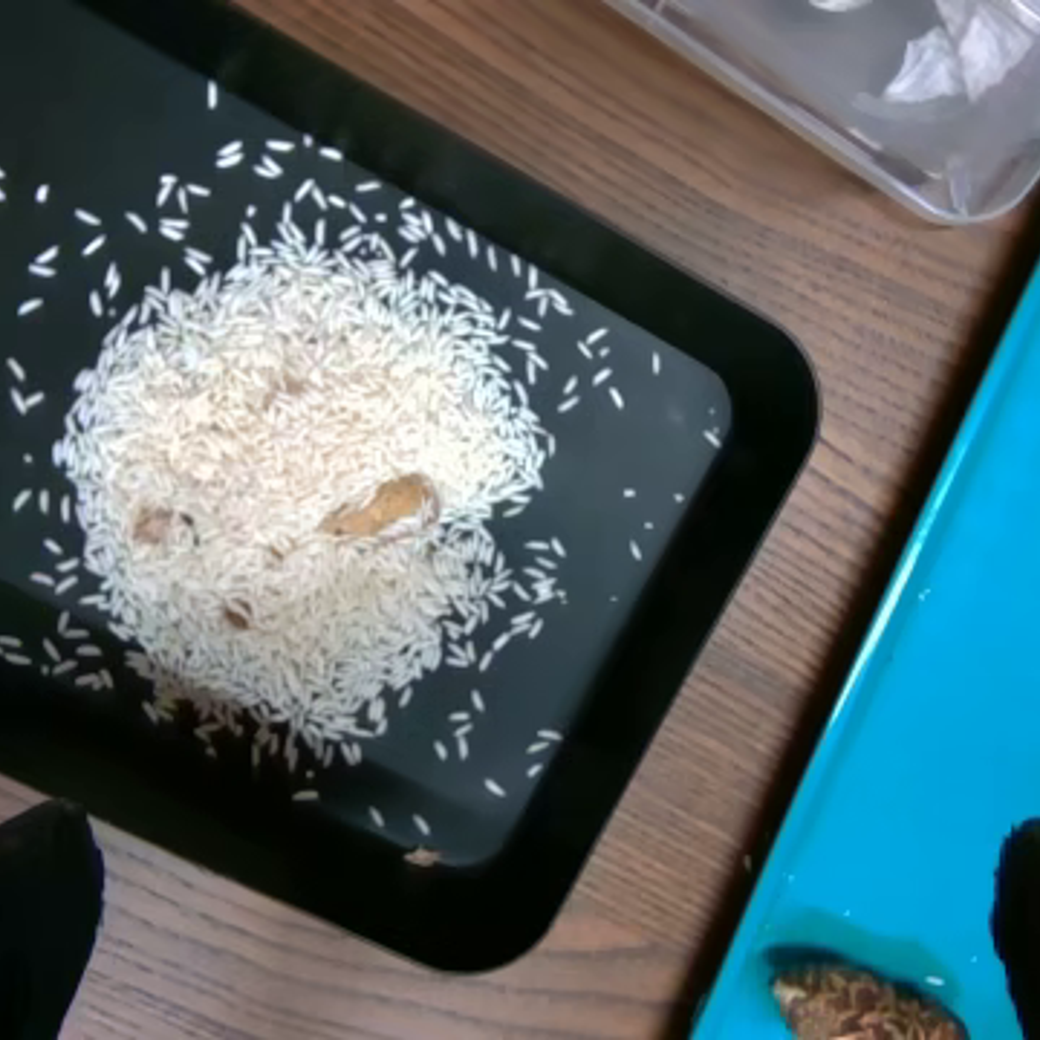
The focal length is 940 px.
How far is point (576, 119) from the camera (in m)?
0.263
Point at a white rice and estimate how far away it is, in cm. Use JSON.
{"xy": [304, 478], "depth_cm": 24.9}
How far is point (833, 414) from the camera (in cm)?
27.8
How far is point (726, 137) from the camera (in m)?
0.268
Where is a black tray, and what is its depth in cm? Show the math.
Position in the image: (767, 408)
Edge pixels: (0, 770), (326, 58)
Size in the image = √((326 − 0)² + (770 − 58)²) = 783 px
True size ≈ 19.1 cm
Depth = focal length × true size / size in the image = 940 × 19.1 / 783 = 22.9 cm
